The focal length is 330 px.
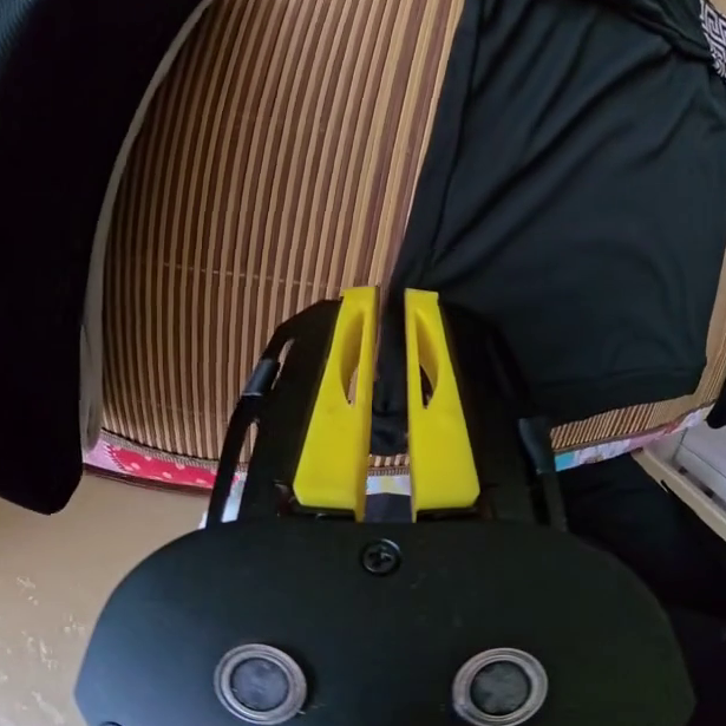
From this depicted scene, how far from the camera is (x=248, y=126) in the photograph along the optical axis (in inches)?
6.86

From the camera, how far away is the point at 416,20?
14.7cm

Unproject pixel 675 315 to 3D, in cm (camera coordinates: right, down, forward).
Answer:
(43.4, -4.4, 33.2)

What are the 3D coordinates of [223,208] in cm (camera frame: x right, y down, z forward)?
(-9.7, -10.0, 19.9)

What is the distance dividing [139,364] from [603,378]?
48.6 cm

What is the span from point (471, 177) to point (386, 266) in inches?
3.63

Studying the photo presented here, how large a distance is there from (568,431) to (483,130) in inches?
14.22

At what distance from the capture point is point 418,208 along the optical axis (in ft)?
0.695

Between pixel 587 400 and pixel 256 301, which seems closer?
pixel 256 301

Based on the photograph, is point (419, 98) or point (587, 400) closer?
point (419, 98)

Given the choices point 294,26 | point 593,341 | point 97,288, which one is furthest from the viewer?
point 593,341

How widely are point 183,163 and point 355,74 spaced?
132 millimetres

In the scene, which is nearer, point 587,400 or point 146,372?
point 146,372

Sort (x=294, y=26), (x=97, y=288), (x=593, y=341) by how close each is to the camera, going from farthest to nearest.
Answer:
(x=593, y=341), (x=97, y=288), (x=294, y=26)

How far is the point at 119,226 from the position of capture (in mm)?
192

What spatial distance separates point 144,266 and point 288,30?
195 millimetres

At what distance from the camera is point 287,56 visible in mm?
152

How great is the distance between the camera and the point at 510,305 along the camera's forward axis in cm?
27.0

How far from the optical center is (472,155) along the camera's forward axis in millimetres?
199

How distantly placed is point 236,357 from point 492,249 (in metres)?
0.221

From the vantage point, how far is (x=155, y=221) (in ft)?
0.642

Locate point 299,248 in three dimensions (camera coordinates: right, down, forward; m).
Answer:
(-0.045, -0.077, 0.218)

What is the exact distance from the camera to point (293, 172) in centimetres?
19.3
